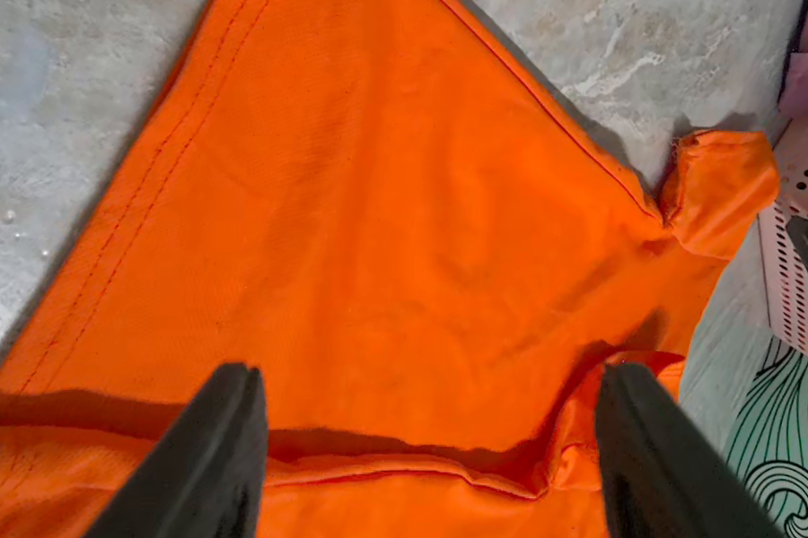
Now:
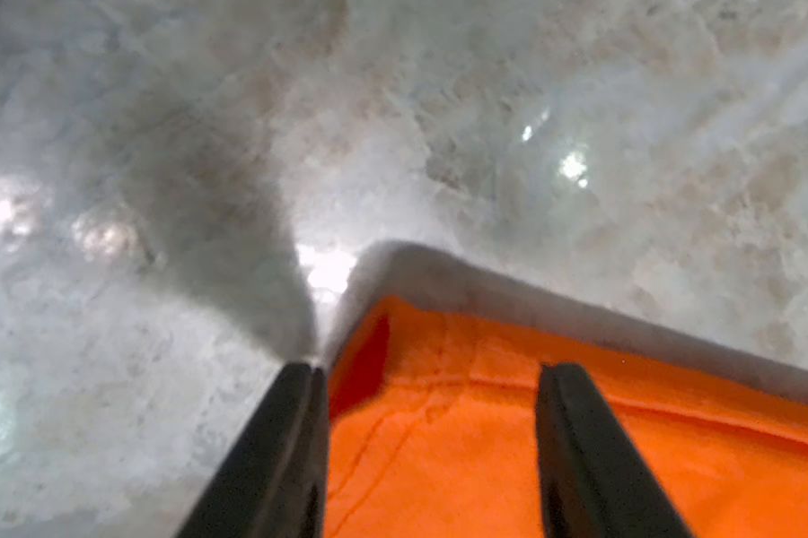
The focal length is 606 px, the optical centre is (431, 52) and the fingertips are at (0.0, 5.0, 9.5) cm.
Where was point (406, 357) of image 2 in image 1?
out of view
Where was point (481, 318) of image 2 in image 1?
out of view
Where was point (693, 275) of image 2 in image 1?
out of view
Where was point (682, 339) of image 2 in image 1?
out of view
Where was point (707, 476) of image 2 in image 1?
[458, 62]
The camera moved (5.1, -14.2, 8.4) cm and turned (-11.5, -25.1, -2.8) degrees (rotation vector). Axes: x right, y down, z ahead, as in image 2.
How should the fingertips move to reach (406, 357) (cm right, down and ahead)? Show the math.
In image 1: out of view, so can't triangulate
Depth by eye ≈ 10.3 cm
Right of the camera ≈ -0.4 cm
Down from the camera ≈ 4.9 cm
From the fingertips = (right, down, depth) - fingertips = (-0.4, 4.9, 10.3) - (0.0, 5.0, 9.5) = (-0.4, -0.1, 0.8) cm
Is that point where the fingertips would close? maybe
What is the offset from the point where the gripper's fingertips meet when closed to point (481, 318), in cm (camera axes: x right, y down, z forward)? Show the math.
In image 1: out of view, so can't triangulate
Depth by eye ≈ 11.3 cm
Right of the camera ≈ 0.9 cm
Down from the camera ≈ 4.7 cm
From the fingertips = (right, down, depth) - fingertips = (0.9, 4.7, 11.3) - (0.0, 5.0, 9.5) = (0.9, -0.3, 1.8) cm
Is that point where the fingertips would close? no
